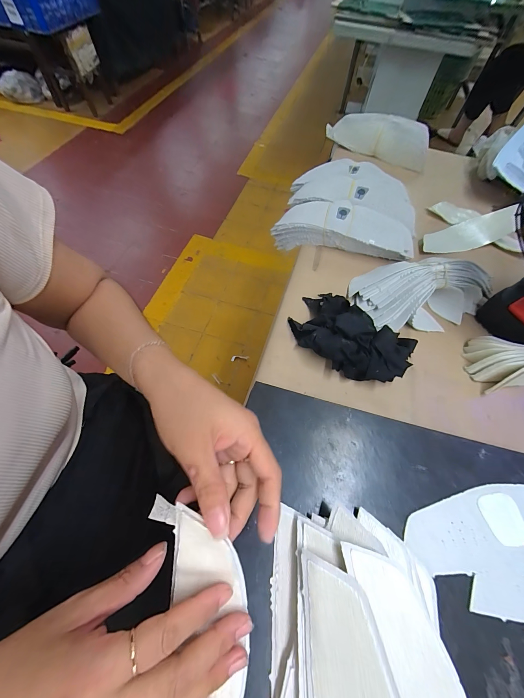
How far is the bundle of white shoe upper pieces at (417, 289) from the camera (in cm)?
36.8
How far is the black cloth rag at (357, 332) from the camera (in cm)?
33.1
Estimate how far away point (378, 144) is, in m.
0.54
